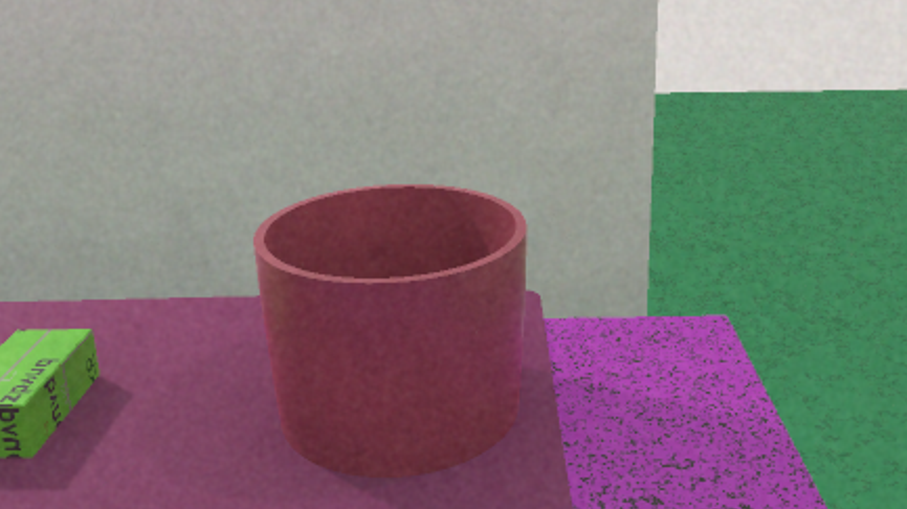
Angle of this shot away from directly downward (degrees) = 67
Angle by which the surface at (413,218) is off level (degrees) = 88
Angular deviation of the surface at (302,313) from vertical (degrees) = 2
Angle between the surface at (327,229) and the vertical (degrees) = 2
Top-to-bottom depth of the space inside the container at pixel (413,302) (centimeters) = 9.6
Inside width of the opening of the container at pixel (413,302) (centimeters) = 12.1
